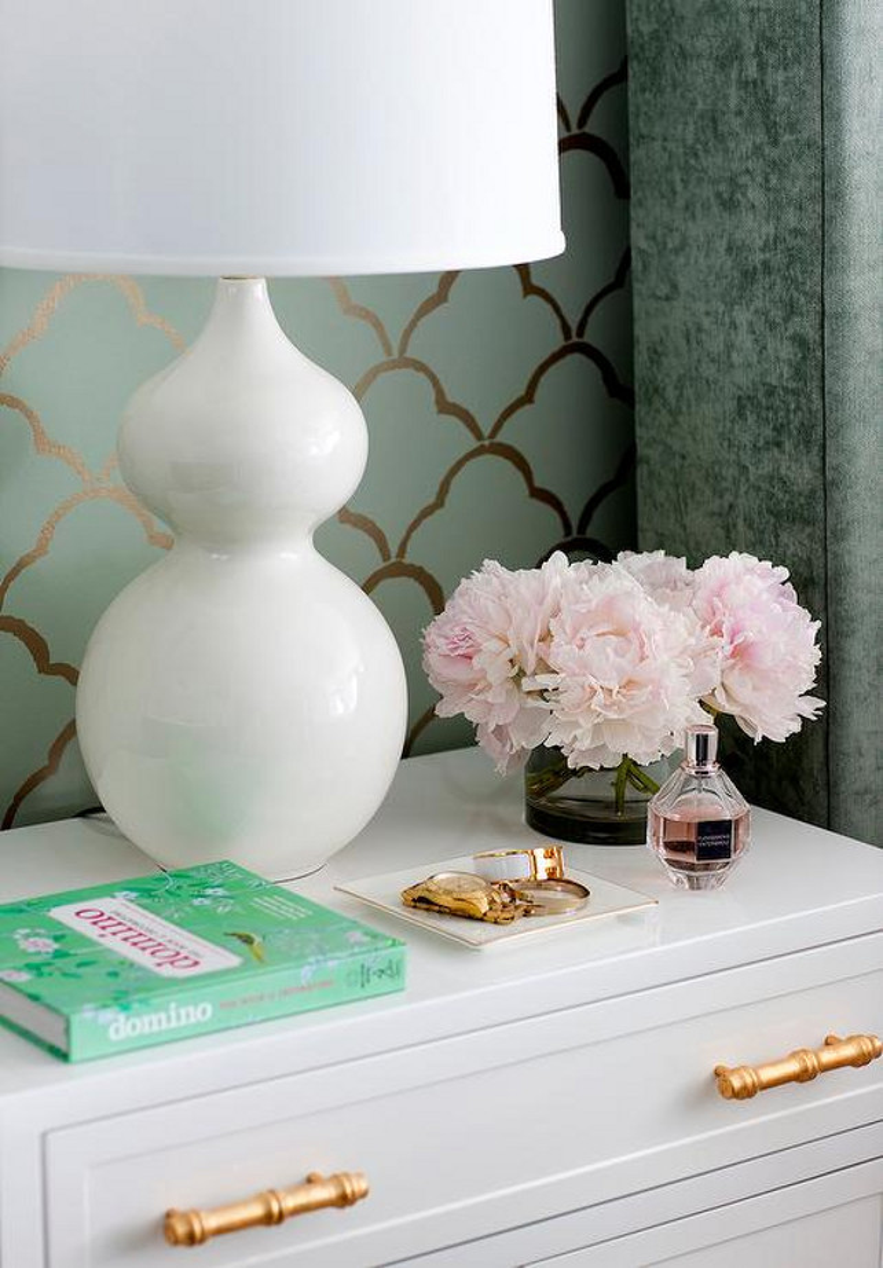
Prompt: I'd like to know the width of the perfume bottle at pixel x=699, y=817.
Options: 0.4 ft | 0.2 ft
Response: 0.2 ft

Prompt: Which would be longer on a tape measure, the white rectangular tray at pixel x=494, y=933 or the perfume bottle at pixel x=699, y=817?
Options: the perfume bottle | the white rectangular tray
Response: the white rectangular tray

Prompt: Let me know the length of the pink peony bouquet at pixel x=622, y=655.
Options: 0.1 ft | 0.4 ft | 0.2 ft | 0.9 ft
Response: 0.9 ft

